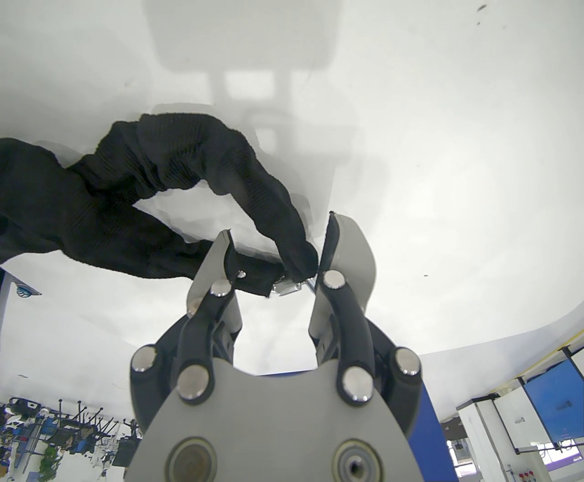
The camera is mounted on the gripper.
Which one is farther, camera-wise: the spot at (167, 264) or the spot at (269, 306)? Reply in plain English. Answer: The spot at (269, 306), by depth.
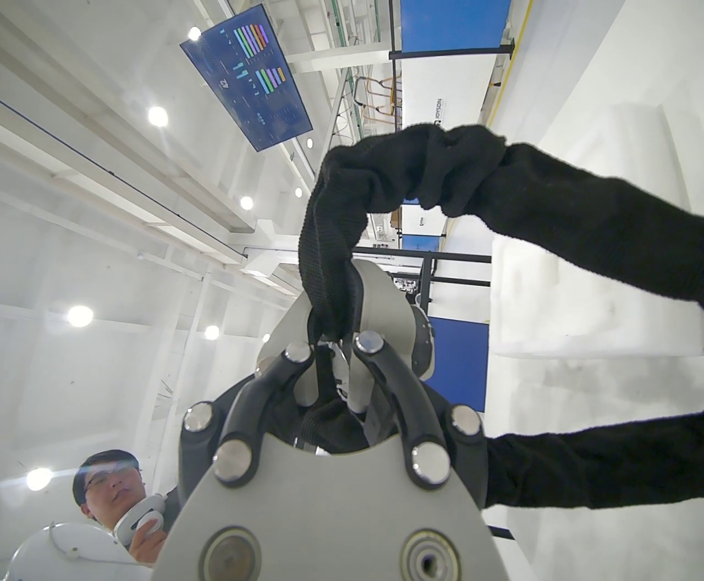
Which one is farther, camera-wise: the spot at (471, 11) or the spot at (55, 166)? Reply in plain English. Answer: The spot at (55, 166), by depth.
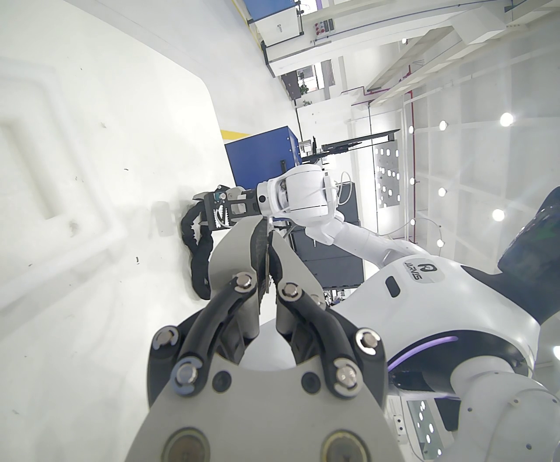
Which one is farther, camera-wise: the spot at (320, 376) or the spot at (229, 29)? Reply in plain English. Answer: The spot at (229, 29), by depth.
